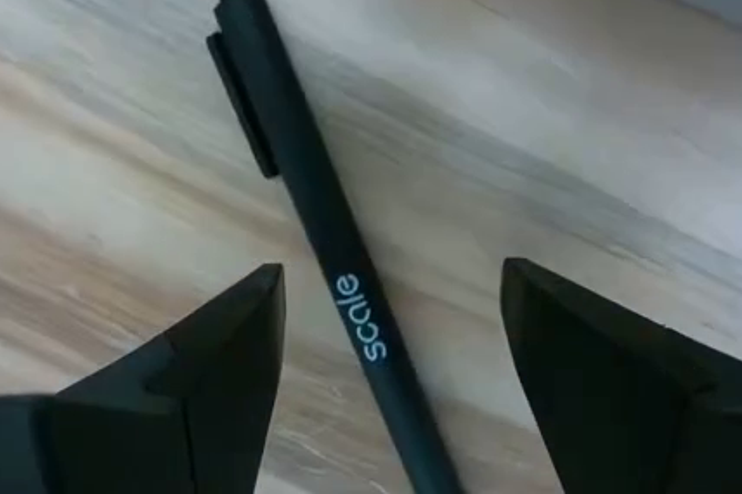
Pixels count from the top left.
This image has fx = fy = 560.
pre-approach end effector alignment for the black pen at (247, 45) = Left by 28 millimeters, up by 44 millimeters
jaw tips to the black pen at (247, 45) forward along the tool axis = 13 millimeters
